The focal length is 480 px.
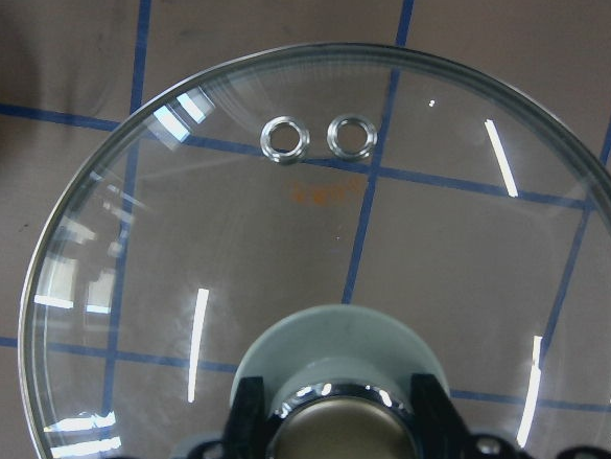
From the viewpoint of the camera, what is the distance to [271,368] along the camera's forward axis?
0.157 meters

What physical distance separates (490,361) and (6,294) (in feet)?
1.712

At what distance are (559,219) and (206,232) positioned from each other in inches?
14.91

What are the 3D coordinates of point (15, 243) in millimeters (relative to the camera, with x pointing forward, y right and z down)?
(475, -287, 13)

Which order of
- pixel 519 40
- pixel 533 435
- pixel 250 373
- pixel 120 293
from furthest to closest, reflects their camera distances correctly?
1. pixel 533 435
2. pixel 519 40
3. pixel 120 293
4. pixel 250 373

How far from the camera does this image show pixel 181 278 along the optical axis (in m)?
0.495

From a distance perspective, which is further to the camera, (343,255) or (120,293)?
(343,255)

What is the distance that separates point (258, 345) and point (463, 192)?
421 mm

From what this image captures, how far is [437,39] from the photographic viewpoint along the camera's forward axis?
0.458m

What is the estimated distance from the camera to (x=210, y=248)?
51.0cm

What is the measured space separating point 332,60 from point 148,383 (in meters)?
0.368

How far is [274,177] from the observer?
1.707 ft

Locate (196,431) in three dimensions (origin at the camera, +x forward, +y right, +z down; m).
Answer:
(0.444, -0.099, 0.184)

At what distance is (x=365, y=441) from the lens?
0.431 feet

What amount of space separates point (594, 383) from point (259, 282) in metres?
0.368

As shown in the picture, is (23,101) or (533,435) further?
(533,435)

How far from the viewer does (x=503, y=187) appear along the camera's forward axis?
52.9cm

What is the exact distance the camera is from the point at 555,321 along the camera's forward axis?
52.6 cm

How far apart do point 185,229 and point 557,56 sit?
15.91 inches

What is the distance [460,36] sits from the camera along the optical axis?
0.458 meters

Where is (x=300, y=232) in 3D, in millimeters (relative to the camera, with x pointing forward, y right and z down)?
(545, -6, 4)

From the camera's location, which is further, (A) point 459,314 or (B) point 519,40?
(A) point 459,314

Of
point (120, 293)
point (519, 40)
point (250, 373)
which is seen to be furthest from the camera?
point (519, 40)
